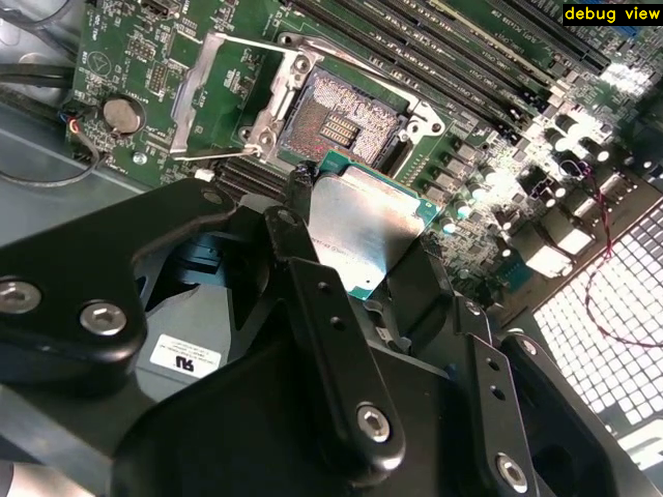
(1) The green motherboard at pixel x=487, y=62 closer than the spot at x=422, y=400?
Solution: No
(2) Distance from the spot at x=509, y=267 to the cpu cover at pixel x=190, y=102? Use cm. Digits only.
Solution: 23.0
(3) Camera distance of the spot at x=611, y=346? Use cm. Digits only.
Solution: 21.1
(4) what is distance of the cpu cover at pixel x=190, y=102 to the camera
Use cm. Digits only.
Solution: 17.3
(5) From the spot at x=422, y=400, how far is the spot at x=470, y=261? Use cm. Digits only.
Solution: 22.2
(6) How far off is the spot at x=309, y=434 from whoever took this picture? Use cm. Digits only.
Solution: 6.5
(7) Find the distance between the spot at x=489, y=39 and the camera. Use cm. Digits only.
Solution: 20.3
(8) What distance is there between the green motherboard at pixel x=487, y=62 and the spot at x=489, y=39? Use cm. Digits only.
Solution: 1.1
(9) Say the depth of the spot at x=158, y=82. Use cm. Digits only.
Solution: 22.4
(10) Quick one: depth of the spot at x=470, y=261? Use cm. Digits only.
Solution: 28.9
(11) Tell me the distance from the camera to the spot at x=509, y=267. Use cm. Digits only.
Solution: 28.7
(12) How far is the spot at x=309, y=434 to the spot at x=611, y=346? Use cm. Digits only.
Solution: 21.0
